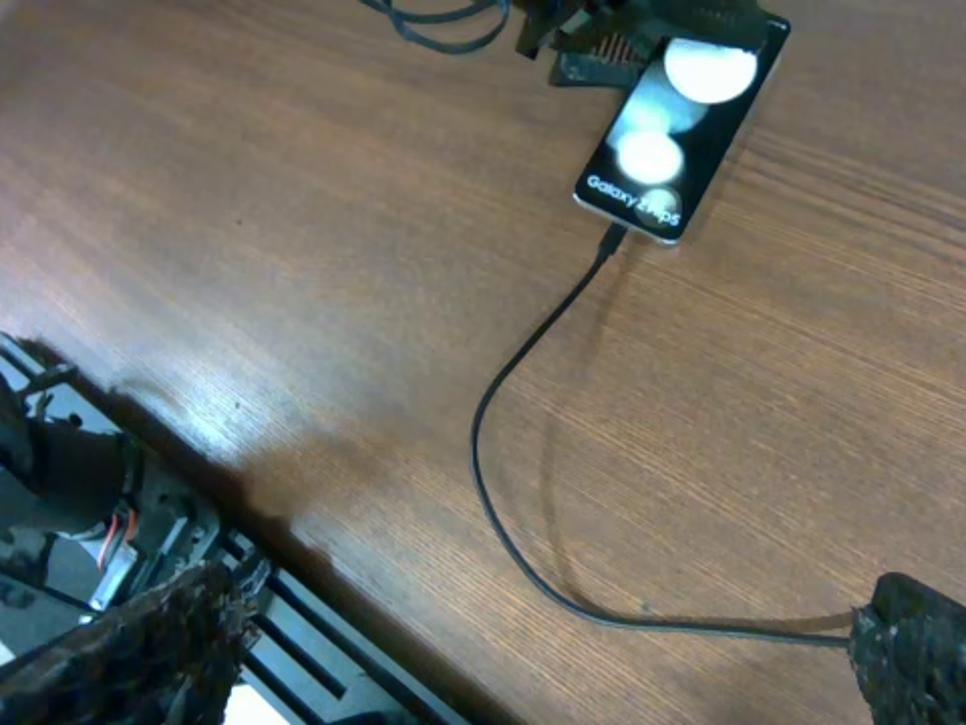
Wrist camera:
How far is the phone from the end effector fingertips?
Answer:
36.1 centimetres
